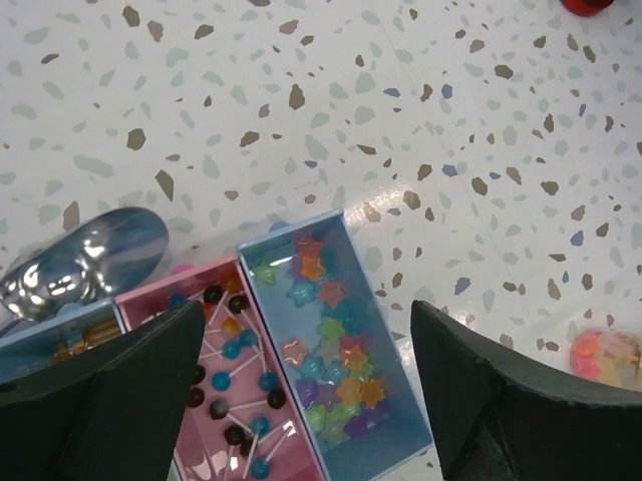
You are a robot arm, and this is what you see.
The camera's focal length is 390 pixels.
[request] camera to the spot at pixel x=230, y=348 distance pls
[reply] The depth is 29.5 cm.
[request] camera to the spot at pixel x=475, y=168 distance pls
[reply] The depth is 37.2 cm.
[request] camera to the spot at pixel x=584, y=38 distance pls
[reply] The depth is 42.5 cm.
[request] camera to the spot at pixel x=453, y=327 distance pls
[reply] The depth is 11.7 cm.
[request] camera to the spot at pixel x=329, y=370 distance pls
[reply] The depth is 30.7 cm.
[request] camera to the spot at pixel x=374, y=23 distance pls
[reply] The depth is 37.8 cm.
